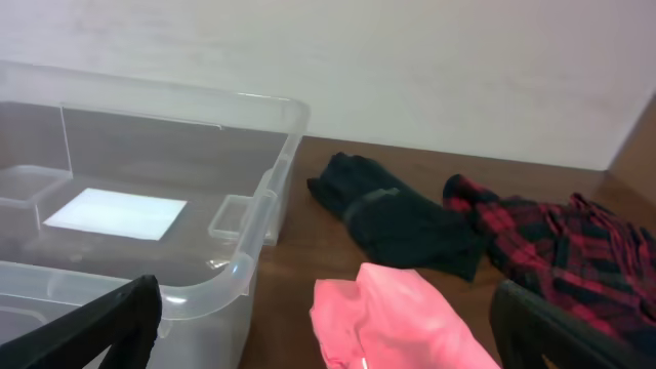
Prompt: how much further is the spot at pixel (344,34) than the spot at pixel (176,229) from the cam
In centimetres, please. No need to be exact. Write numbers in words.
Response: nineteen centimetres

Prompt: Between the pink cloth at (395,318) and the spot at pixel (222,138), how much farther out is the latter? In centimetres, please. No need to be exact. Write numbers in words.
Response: twelve centimetres

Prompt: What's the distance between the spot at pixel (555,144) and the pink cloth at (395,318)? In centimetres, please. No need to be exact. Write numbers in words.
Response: fifty-five centimetres

